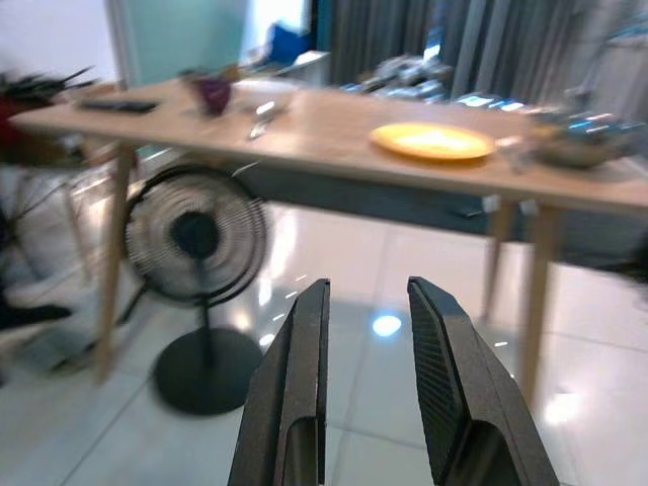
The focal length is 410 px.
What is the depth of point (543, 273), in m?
0.741
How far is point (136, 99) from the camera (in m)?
0.887
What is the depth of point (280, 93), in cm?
88.6
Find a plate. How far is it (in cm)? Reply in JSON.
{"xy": [432, 142], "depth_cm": 72.0}
